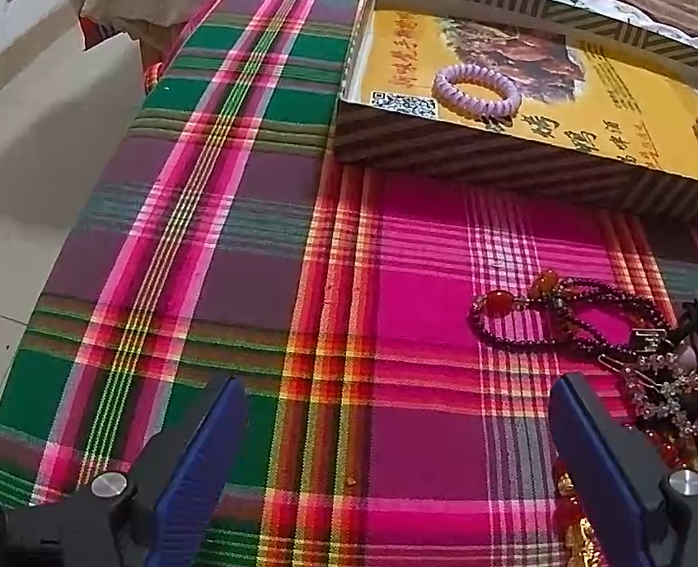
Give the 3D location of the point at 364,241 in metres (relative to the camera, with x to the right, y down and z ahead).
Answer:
(0.007, -0.017, 0.213)

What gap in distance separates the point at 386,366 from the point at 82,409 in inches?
4.29

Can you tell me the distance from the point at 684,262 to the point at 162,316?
0.252 metres

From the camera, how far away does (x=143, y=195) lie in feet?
0.711

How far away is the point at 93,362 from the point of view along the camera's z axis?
0.165 meters

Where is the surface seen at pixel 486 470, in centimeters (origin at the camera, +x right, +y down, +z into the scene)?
(4.4, 6.3, 15.6)

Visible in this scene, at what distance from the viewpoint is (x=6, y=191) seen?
35.17 inches

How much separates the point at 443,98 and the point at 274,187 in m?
0.121

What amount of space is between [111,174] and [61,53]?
1411 mm

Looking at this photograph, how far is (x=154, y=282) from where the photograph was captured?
189mm

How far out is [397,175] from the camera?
24.1 centimetres

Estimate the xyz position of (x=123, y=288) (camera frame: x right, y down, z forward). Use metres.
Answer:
(-0.089, 0.003, 0.186)

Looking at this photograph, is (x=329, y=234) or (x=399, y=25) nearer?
(x=329, y=234)

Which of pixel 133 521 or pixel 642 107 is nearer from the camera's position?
pixel 133 521

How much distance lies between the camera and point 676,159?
27.9cm

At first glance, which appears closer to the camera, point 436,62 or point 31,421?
point 31,421

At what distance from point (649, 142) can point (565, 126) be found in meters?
0.067

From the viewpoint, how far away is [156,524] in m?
0.072

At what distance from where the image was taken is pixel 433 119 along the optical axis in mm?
213

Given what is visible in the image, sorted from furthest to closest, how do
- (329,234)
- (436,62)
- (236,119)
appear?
(436,62)
(236,119)
(329,234)

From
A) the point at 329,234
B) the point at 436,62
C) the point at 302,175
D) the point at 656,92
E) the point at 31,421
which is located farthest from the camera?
the point at 656,92

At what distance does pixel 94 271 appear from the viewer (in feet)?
0.620
